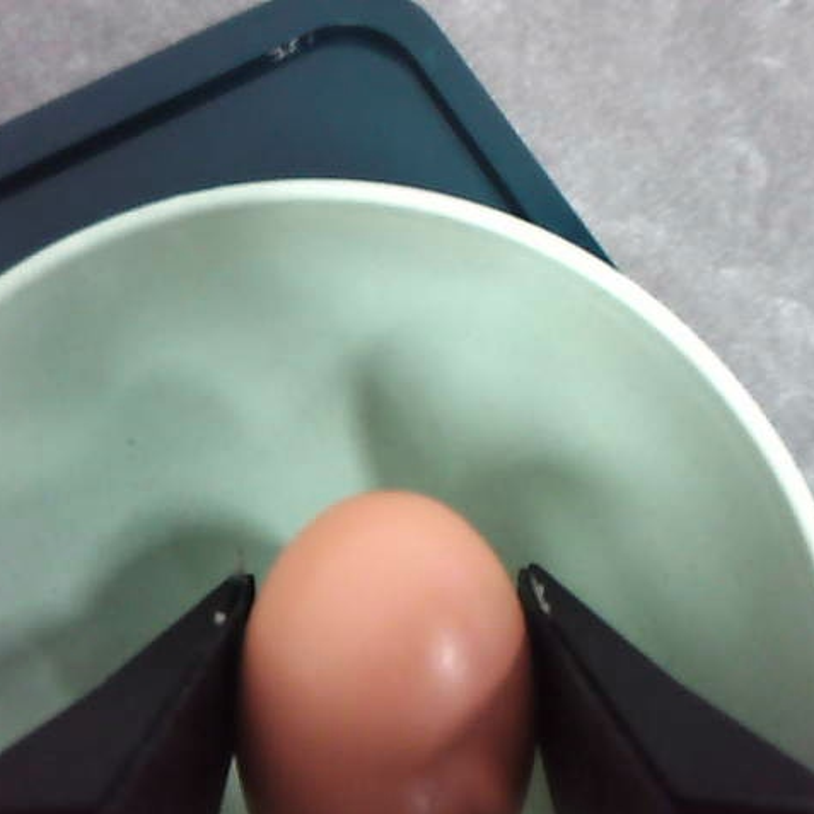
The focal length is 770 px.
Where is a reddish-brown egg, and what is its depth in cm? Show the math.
Position in the image: (388, 695)
Endpoints: (243, 655), (528, 655)
Size in the image = 528 − 243 = 285 px
Physical size ≈ 3.9 cm
Distance = focal length × physical size / size in the image = 770 × 3.9 / 285 = 10.5 cm
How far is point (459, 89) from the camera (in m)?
0.182
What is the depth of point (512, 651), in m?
0.105
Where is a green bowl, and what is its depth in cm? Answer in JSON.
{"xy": [110, 436], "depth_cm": 12.7}
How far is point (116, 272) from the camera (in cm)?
11.1
